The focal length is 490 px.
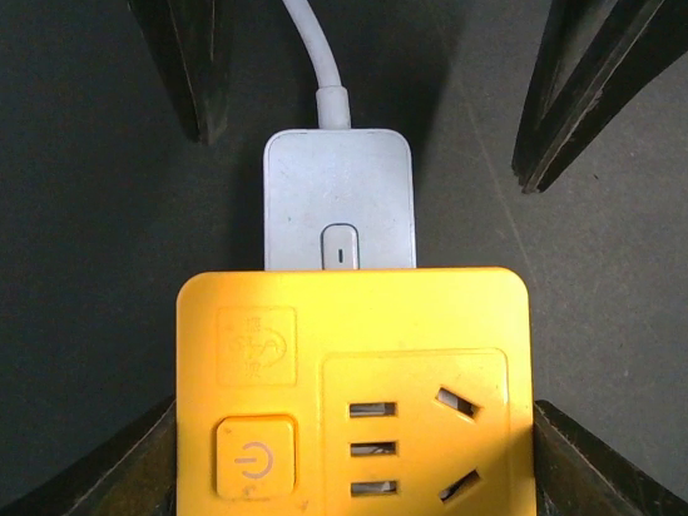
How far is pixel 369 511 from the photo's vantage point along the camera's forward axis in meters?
0.08

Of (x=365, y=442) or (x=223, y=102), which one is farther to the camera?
(x=223, y=102)

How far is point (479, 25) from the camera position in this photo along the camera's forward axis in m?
0.18

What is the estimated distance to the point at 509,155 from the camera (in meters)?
0.17

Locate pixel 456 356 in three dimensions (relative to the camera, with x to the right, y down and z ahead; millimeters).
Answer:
(19, 17, 83)

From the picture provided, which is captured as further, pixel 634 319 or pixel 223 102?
pixel 634 319

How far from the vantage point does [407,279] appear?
0.09 metres

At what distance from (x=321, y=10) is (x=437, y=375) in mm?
148

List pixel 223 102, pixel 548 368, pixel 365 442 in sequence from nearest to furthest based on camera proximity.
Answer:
pixel 365 442 < pixel 223 102 < pixel 548 368

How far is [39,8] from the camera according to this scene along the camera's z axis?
17.9cm

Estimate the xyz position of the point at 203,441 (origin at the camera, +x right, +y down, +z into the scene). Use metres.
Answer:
(-0.023, 0.031, 0.083)

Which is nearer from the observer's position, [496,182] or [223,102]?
[223,102]

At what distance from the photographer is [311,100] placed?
17.5 cm

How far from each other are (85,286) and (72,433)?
0.05 m

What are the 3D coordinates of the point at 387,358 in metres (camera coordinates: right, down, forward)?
(0.007, 0.017, 0.083)

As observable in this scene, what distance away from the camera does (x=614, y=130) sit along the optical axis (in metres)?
0.17

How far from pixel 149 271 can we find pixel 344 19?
113 mm

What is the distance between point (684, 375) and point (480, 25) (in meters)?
0.14

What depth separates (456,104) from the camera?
0.17 meters

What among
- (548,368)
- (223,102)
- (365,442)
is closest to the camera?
(365,442)

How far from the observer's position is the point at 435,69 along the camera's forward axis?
17.6cm

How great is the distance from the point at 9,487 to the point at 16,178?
10.4 cm

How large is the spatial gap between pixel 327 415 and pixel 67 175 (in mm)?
142
